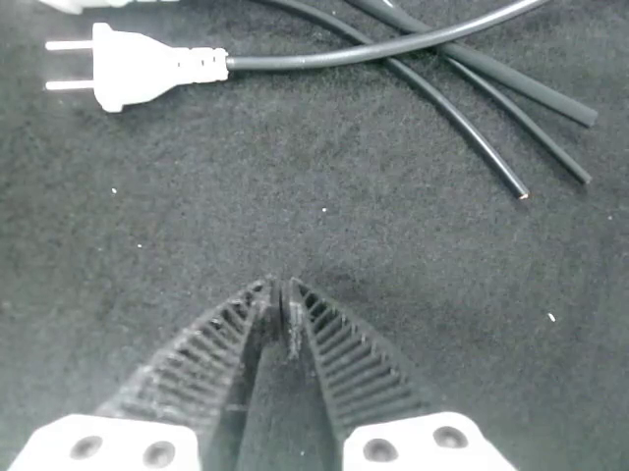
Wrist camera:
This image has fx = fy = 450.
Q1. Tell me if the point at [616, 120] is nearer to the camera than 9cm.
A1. Nope

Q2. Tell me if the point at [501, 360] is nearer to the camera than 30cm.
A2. Yep

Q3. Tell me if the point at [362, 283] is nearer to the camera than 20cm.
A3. Yep

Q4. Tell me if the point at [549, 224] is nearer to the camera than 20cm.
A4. Yep

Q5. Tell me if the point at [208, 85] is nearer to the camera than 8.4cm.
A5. Nope

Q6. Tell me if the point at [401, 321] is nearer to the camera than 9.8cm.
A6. Nope

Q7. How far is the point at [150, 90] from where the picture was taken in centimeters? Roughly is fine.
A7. 14cm

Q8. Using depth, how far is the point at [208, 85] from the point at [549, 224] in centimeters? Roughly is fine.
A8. 11cm

